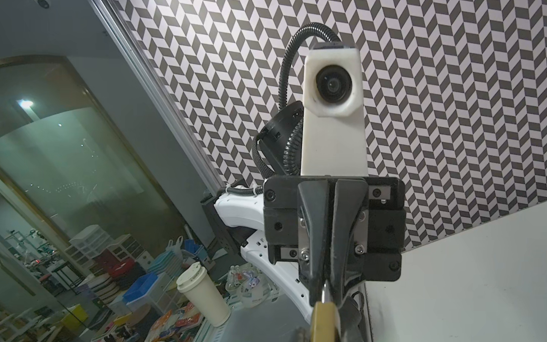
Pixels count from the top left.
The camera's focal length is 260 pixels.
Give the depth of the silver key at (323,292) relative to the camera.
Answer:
9.7 centimeters
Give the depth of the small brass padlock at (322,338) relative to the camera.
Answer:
7.6 centimeters
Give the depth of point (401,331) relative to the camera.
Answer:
45.2 centimeters
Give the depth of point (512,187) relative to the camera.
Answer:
57.7 centimeters
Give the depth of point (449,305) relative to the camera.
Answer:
43.8 centimeters
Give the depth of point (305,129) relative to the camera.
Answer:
17.4 centimeters
